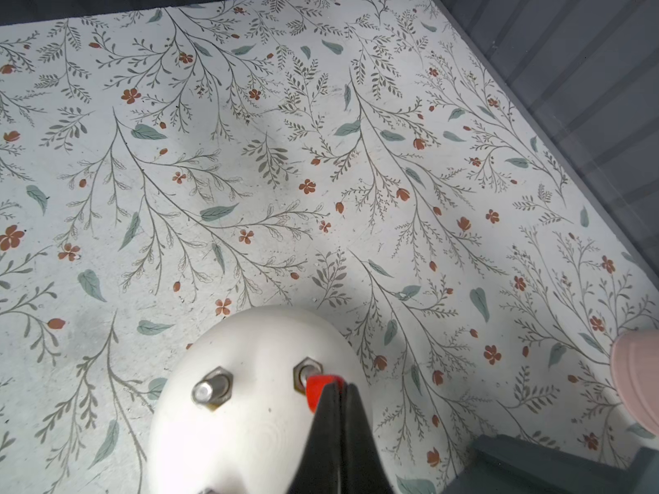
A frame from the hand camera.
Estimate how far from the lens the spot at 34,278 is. Approximately 23.0 cm
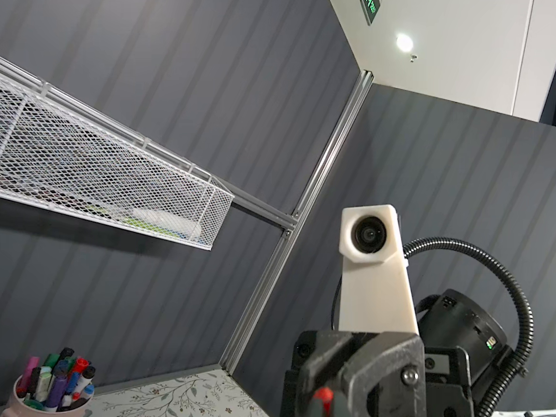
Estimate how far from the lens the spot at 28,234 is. Approximately 53.6 cm
